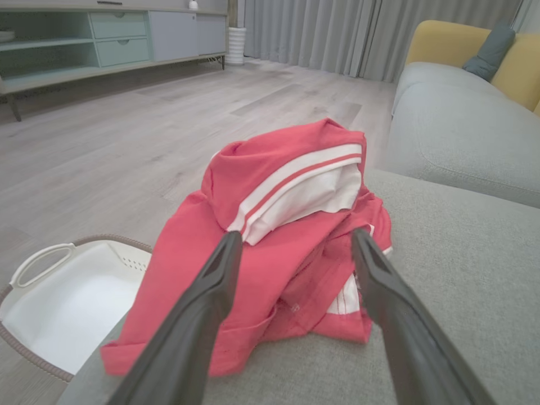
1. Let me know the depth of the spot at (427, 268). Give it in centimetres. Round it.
Estimated at 24 cm.
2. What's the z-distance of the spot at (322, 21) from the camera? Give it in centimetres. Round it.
It's 330 cm away.
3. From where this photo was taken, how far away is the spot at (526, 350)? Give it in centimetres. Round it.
The depth is 18 cm.
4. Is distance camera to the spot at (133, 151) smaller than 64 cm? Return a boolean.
false
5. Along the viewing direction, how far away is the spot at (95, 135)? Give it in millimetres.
Around 1373 mm.
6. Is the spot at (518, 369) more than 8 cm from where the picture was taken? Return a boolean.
true
